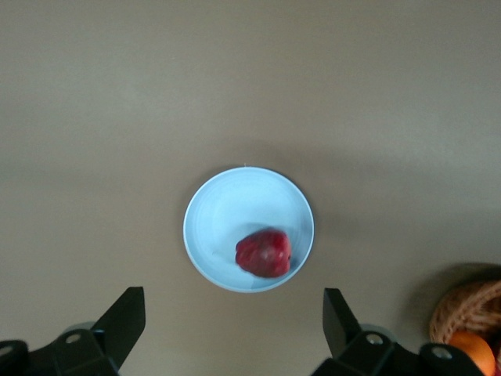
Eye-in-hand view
Input: is the speckled dark-red apple thinner than 11 cm across
Answer yes or no.
Output: yes
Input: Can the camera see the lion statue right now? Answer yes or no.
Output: no
